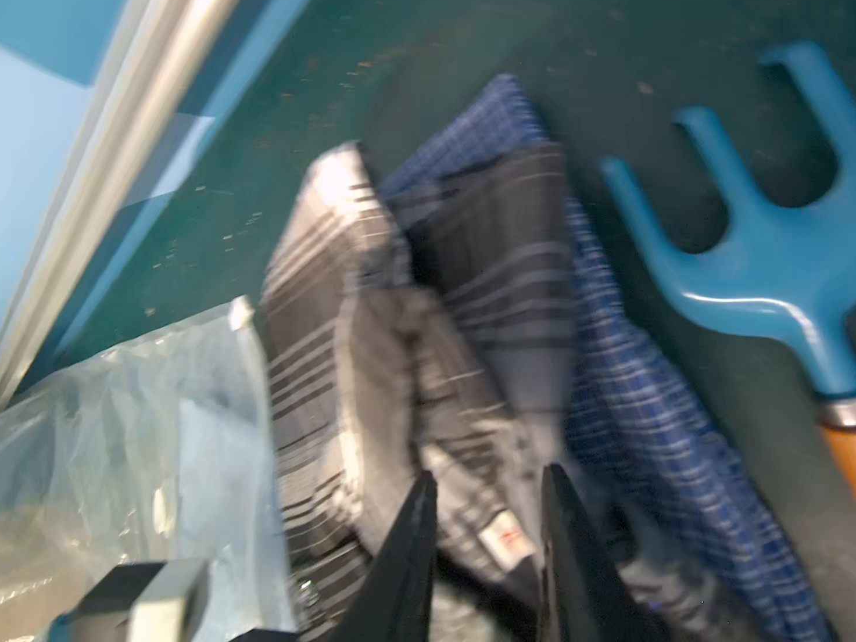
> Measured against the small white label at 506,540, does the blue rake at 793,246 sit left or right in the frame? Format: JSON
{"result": "right"}
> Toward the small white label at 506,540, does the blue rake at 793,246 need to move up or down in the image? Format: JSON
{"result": "down"}
